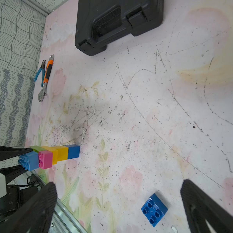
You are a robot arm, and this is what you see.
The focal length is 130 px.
Distance from the fingertips to the yellow block at (x=57, y=155): twenty-eight centimetres.
To line the gripper up with the light blue brick at (x=31, y=160), it needs to move nineteen centimetres to the left.
The forward offset of the light blue brick at (x=31, y=160) from the gripper's fingertips along the gripper's axis is fifteen centimetres.
